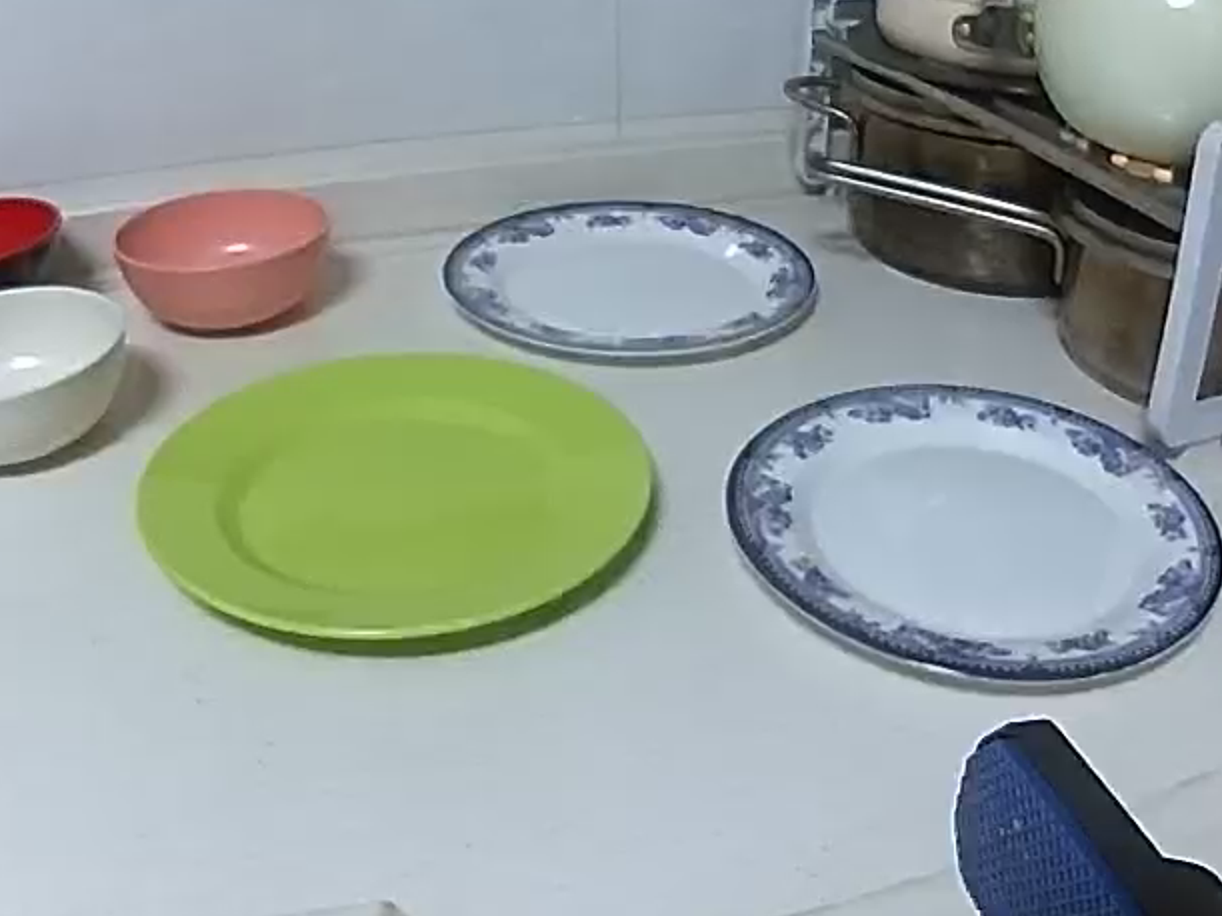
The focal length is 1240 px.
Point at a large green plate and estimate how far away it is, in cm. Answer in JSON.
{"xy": [373, 497], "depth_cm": 51.3}
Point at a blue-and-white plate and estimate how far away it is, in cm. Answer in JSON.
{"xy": [961, 533], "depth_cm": 47.2}
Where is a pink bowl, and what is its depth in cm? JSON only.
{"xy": [261, 271], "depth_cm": 63.5}
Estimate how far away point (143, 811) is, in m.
0.363
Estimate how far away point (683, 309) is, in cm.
67.3
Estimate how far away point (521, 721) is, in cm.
39.5
